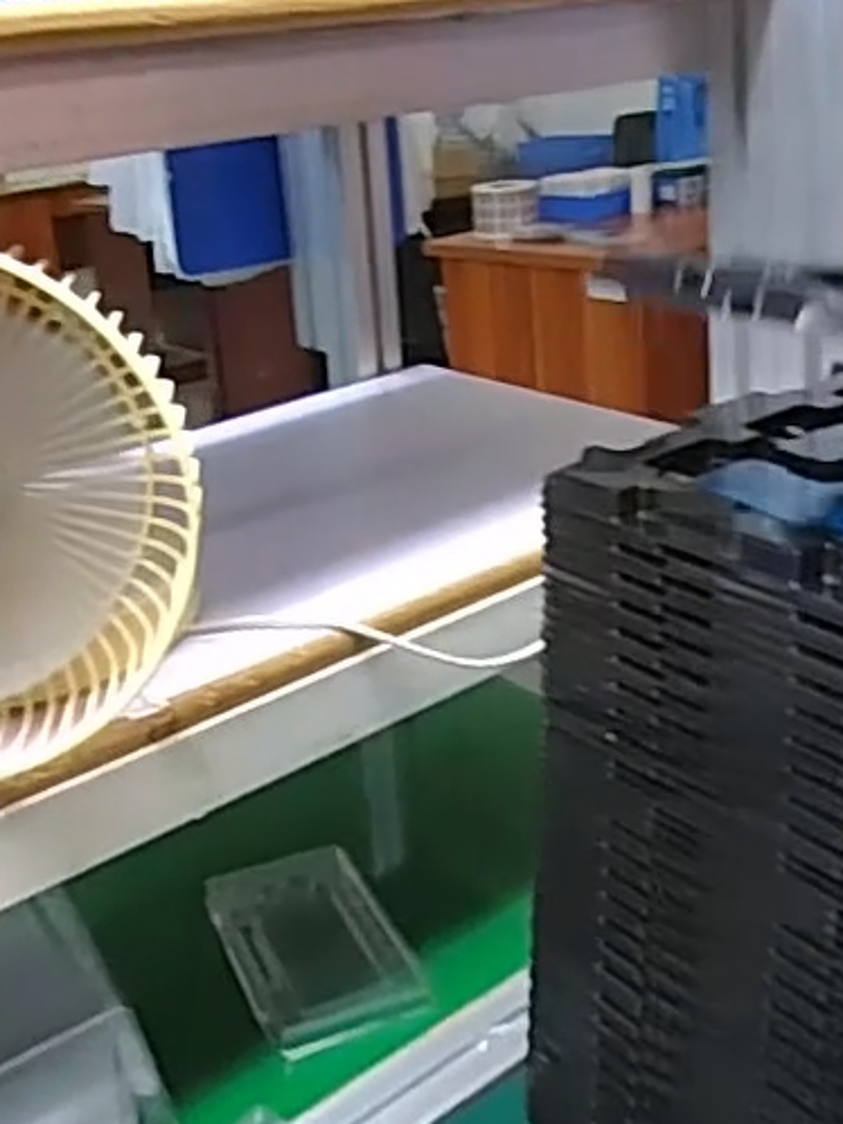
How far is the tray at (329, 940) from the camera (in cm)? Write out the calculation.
Edge pixels: (277, 858), (359, 1034)
Physical size ≈ 10.6 cm
Apparent size = √((359 − 277)² + (1034 − 858)²) = 194 px
Focal length ≈ 1260 px
Depth = focal length × physical size / apparent size = 1260 × 10.6 / 194 = 68.8 cm
